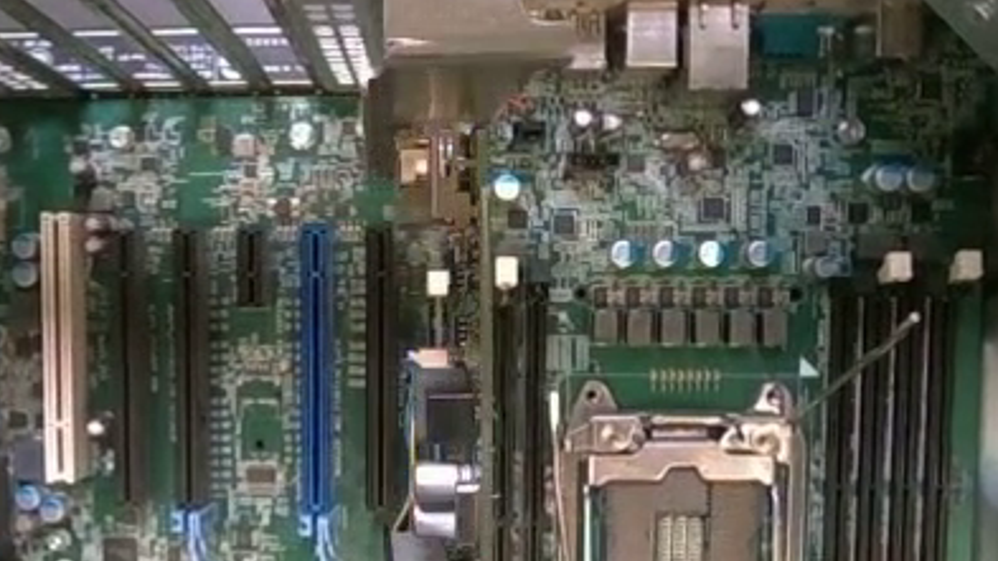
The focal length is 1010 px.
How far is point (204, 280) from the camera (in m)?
0.319
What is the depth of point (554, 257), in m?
0.314
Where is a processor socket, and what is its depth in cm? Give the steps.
Position in the image: (681, 503)
Opposite edges: (558, 541), (799, 544)
Size in the image = √((799 - 558)² + (544 - 541)²) = 241 px
True size ≈ 7.6 cm
Distance = focal length · true size / size in the image = 1010 · 7.6 / 241 = 31.9 cm
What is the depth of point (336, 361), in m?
0.322
